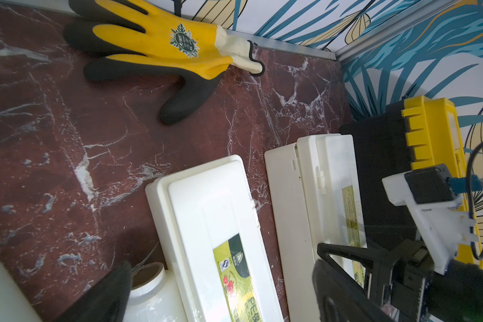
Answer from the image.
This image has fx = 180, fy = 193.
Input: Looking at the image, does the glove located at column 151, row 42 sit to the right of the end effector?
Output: No
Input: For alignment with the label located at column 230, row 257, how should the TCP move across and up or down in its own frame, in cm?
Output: You'd move 0.8 cm right and 5.2 cm down.
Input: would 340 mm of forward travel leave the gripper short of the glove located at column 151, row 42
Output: No
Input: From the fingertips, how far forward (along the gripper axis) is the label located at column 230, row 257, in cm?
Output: About 4.6 cm, forward only.
